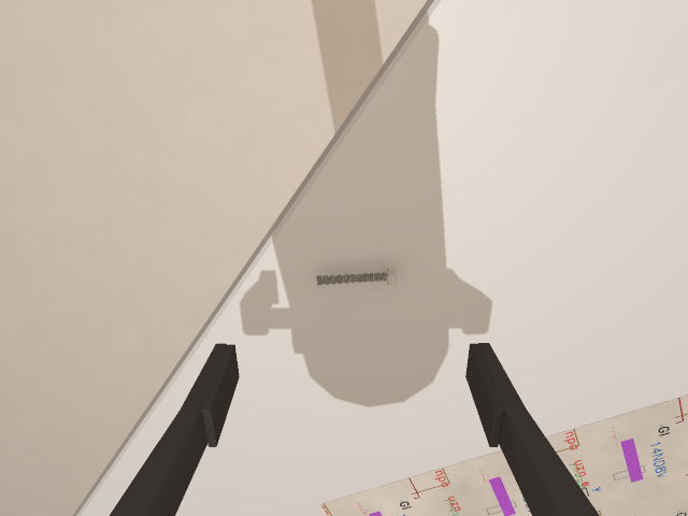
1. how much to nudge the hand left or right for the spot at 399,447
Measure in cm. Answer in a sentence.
The lateral offset of the spot at 399,447 from the gripper fingertips is 2.9 centimeters to the right.
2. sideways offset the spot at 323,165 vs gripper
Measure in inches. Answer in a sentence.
The side offset from the fingertips to the spot at 323,165 works out to 0.5 inches to the left.
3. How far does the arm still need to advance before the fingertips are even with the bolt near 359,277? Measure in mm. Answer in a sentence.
Only counting the approach direction, the bolt near 359,277 is forward of the fingertip plane by 68 millimeters.
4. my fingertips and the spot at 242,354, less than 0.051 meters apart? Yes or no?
no
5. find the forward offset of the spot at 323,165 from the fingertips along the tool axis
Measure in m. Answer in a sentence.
Counting only the direction the gripper points, the spot at 323,165 is ahead of the jaw tips by 0.075 meters.
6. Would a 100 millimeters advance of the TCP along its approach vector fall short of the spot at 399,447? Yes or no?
no
